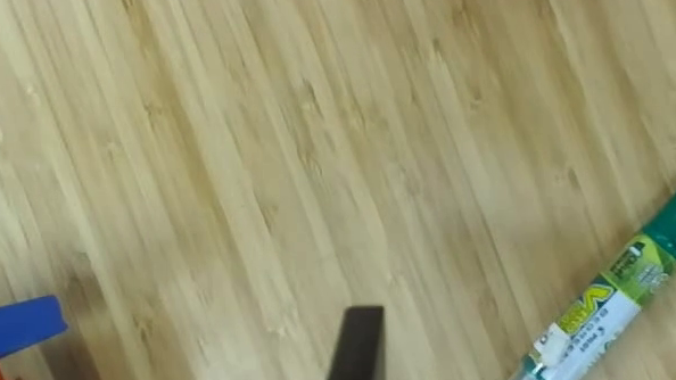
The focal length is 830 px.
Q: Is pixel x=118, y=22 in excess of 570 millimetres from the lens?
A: no
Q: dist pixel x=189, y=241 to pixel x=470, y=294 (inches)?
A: 4.7 inches
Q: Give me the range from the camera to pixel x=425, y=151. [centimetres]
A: 33.3 centimetres
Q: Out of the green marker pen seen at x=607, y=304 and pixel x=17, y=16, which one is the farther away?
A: pixel x=17, y=16
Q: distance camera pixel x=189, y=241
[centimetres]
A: 36.1 centimetres
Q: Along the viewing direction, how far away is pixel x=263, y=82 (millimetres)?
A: 350 millimetres
